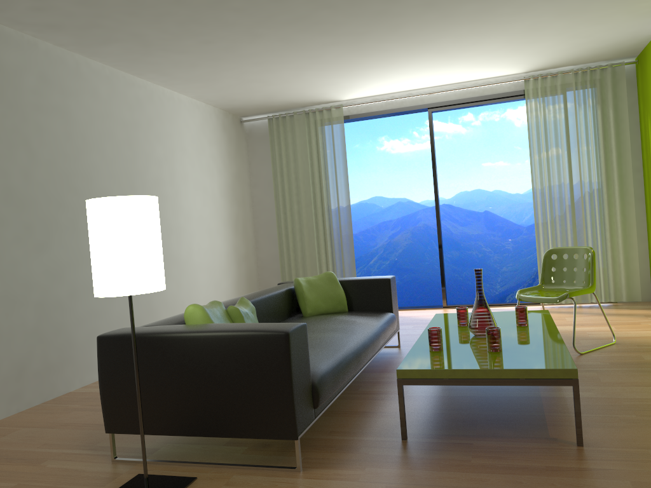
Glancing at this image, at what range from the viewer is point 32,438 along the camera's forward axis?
126 inches

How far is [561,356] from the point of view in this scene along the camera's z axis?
2.71m

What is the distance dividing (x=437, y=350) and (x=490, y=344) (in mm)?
285

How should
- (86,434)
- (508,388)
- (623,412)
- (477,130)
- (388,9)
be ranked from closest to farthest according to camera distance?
(623,412), (86,434), (508,388), (388,9), (477,130)

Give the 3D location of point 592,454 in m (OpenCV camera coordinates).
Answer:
(1.14, 0.90, 2.40)

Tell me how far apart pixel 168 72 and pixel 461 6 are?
2.67m

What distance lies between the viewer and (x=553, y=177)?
6.29m

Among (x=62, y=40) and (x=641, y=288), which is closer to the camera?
(x=62, y=40)

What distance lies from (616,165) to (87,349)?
18.1ft

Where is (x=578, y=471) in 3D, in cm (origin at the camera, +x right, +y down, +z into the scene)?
(101, 91, 225)

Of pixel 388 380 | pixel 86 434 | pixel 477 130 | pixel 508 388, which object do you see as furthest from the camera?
pixel 477 130

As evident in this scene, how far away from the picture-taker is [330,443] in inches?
109

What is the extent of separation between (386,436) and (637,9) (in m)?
4.03

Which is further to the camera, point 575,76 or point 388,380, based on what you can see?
point 575,76

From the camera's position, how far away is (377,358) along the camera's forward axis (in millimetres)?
4491

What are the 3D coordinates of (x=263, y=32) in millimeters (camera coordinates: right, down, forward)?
(-484, -1655, 4401)

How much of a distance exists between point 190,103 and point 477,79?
3247 mm

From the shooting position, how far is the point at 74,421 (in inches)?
137

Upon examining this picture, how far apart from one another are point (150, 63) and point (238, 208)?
252cm

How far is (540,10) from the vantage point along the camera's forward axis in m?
4.42

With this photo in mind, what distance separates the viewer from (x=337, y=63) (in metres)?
5.39

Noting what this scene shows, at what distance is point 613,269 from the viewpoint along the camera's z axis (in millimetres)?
6120

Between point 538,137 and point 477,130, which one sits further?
point 477,130
